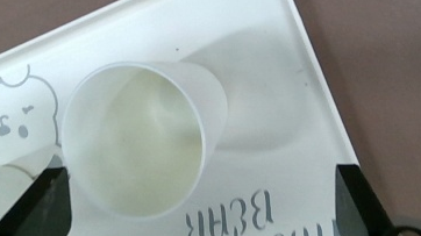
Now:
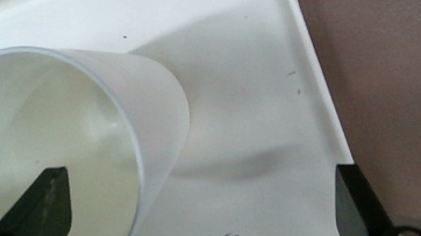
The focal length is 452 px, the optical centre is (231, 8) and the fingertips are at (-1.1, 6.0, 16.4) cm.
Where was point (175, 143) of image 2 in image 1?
[218, 125]
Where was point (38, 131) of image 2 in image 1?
[122, 120]
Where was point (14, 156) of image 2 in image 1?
[109, 138]
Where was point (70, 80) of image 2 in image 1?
[144, 83]
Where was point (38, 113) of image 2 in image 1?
[123, 107]
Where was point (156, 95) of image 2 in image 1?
[205, 90]
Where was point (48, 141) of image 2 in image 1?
[129, 126]
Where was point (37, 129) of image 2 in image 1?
[121, 118]
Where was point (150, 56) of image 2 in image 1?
[196, 62]
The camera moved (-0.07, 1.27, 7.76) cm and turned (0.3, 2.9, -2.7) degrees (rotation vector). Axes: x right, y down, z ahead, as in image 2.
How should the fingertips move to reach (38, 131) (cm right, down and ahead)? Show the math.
Match in image 1: (122, 120)
Lens distortion: small
Corrected for the turn = (122, 120) rotated by (-0.3, -2.9, 2.7) degrees = (92, 118)
Shift in x = 92 - 38 = 54 px
Pixels from centre = 92 - 231 = -139 px
Depth = (focal length × move right - pixels from centre × move ahead) / shift = (452 × (-0.07) - (-139) × 7.76) / 54 = (-31.64 - (-1078.64)) / 54 = 1047 / 54 = 19.4 cm
Right of the camera = (x - centre x) × depth / focal length = (38 - 231) × 19.4 / 452 = -8.3 cm
Down from the camera = (y - centre y) × depth / focal length = (131 - 8) × 19.4 / 452 = 5.3 cm
Offset = (right, down, depth) - fingertips = (-8.3, 5.3, 19.4) - (-1.1, 6.0, 16.4) = (-7.2, -0.7, 3.0) cm
If I closed now, would that point be between the fingertips? no
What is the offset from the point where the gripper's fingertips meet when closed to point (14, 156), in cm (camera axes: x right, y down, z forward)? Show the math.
Match in image 1: (109, 138)
Lens distortion: small
Corrected for the turn = (109, 138) rotated by (-0.3, -2.9, 2.7) degrees = (78, 136)
Shift in x = 78 - 14 = 64 px
Pixels from centre = 78 - 231 = -153 px
Depth = (focal length × move right - pixels from centre × move ahead) / shift = (452 × (-0.07) - (-153) × 7.76) / 64 = (-31.64 - (-1187.28)) / 64 = 1155.64 / 64 = 18.1 cm
Right of the camera = (x - centre x) × depth / focal length = (14 - 231) × 18.1 / 452 = -8.7 cm
Down from the camera = (y - centre y) × depth / focal length = (156 - 8) × 18.1 / 452 = 5.9 cm
Offset = (right, down, depth) - fingertips = (-8.7, 5.9, 18.1) - (-1.1, 6.0, 16.4) = (-7.6, -0.1, 1.7) cm
If I closed now, would that point be between the fingertips? no
